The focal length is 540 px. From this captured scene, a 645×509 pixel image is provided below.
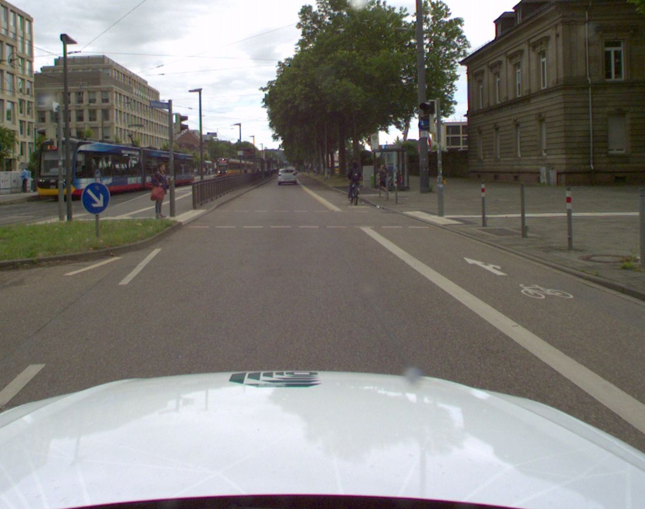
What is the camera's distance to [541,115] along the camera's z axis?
32.3 metres

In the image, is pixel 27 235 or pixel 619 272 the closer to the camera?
pixel 619 272

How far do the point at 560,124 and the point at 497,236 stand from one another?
21632 mm

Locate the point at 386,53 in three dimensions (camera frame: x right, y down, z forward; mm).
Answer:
(4891, -15457, 41122)

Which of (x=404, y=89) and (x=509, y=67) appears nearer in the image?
(x=509, y=67)

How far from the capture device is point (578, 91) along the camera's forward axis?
29339 mm

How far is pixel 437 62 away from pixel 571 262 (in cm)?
3917

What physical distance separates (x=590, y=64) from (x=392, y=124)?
113 ft

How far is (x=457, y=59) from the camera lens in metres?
48.0

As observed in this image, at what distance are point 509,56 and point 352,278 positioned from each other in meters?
33.2

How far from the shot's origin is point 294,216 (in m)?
16.4

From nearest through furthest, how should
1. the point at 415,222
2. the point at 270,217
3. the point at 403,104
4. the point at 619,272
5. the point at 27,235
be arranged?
1. the point at 619,272
2. the point at 27,235
3. the point at 415,222
4. the point at 270,217
5. the point at 403,104

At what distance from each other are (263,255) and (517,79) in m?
31.8

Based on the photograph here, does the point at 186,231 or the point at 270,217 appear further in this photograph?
the point at 270,217

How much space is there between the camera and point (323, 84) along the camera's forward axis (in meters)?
42.5

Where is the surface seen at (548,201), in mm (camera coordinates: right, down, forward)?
(8556, -2103, 21777)

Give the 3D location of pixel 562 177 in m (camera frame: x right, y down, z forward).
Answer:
(12.79, -4.27, 30.56)

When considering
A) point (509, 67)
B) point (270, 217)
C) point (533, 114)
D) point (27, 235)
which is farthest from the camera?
point (509, 67)

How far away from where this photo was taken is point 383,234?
484 inches

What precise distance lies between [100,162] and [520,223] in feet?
82.1

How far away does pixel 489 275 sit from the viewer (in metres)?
7.85

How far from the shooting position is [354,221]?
15189mm

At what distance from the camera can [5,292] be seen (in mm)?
6564
